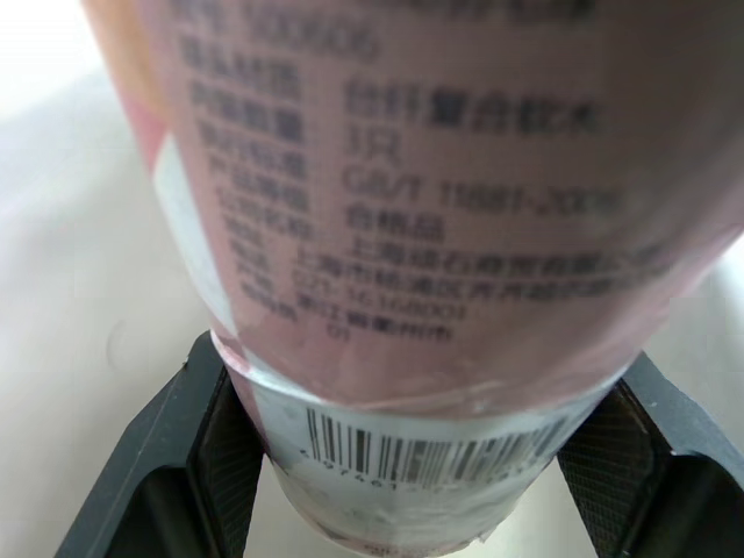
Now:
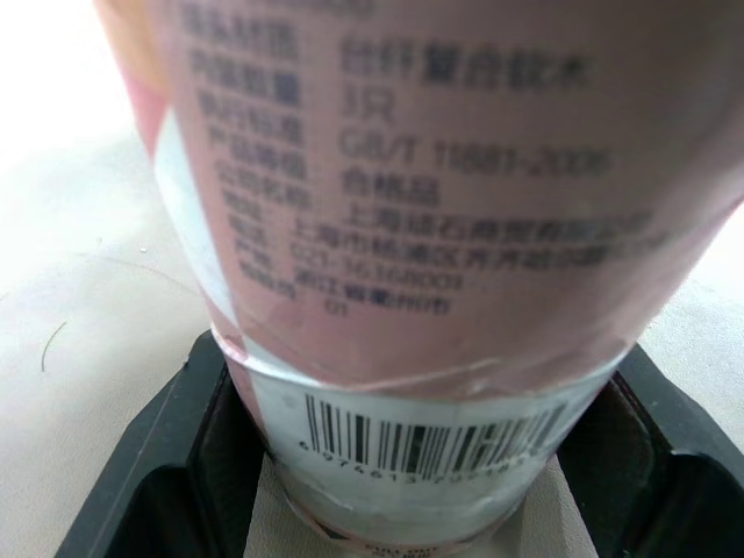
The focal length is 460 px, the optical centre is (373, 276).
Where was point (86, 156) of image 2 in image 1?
[109, 171]
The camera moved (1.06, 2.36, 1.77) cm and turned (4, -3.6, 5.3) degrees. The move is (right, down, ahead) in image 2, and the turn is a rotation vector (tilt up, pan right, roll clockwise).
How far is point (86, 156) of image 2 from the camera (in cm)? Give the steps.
Same point in image 1: (109, 171)
Lens distortion: small
Without the rotation = (109, 171) rotated by (-4, 3.6, -5.3) degrees = (142, 229)
Parallax in y = 229 - 156 = 73 px
Pixels from centre = 229 - 276 = -47 px
Depth = (focal length * move down - pixels from centre * move ahead) / parallax = (460 * 2.36 - (-47) * 1.77) / 73 = (1085.6 - (-83.19)) / 73 = 1168.79 / 73 = 16.0 cm
